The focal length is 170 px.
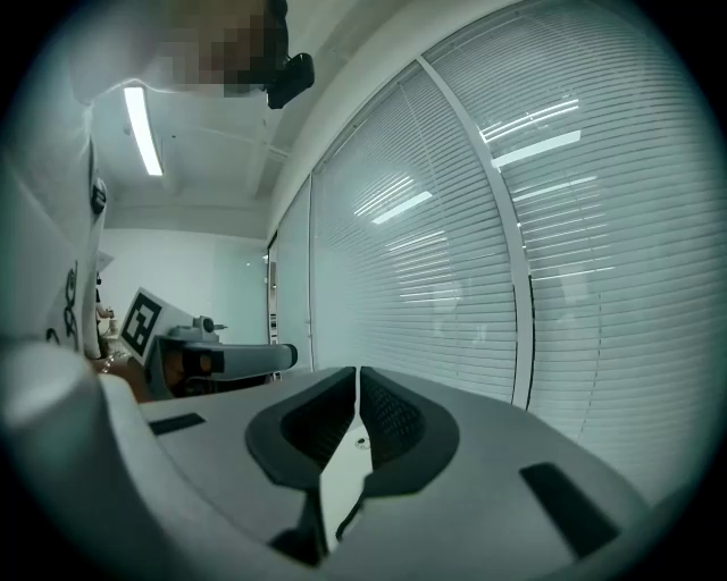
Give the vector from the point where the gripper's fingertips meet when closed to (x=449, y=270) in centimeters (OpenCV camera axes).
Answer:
(24.2, -10.0, 33.6)

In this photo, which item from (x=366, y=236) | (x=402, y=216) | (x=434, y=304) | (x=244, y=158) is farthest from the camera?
(x=244, y=158)

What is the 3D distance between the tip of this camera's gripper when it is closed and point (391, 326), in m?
0.507

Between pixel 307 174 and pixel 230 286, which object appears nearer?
pixel 307 174

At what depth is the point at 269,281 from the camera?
269.4 cm

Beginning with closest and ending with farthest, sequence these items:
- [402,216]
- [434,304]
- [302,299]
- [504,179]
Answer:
[504,179]
[434,304]
[402,216]
[302,299]

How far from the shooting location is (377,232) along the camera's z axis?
659 millimetres

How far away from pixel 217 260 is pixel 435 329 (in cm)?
316.9

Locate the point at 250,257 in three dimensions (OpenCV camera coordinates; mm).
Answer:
(-1927, -522, 2594)

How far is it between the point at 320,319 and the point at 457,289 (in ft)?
2.572

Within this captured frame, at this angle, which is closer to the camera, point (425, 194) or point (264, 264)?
point (425, 194)

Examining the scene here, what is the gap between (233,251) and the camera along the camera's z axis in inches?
95.64

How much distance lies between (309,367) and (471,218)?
121.3 centimetres

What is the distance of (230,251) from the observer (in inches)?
94.19

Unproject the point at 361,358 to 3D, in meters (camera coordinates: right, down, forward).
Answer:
(-0.008, 0.304, 0.709)

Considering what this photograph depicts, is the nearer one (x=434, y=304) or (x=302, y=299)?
(x=434, y=304)

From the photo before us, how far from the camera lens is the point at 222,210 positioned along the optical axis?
236.8 centimetres

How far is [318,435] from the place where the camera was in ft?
0.228

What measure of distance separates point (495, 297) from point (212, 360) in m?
0.505

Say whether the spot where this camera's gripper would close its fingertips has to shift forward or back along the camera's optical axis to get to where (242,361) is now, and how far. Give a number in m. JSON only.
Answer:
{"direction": "forward", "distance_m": 0.024}

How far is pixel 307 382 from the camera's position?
0.265 feet

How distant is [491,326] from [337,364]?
2.404ft

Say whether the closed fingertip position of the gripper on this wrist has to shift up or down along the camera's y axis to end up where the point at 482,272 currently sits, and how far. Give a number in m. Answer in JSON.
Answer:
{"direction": "up", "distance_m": 0.089}

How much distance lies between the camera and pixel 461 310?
413 millimetres

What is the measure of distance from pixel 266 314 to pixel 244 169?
251.8 cm

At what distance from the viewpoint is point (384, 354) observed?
0.615 m

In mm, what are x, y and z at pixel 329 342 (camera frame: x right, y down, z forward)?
(-185, 300, 910)
